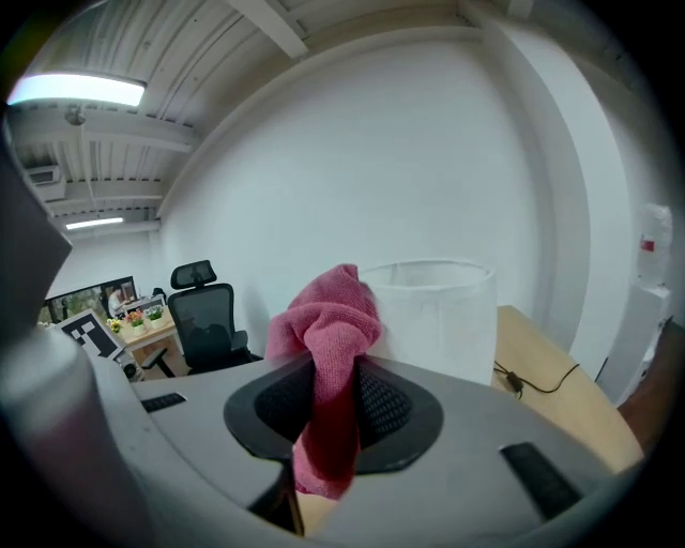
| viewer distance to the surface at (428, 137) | 64.8 centimeters |
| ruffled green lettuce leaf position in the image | Can't see any ruffled green lettuce leaf |
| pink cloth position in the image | (326, 332) |
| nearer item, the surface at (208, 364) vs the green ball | Not in frame |
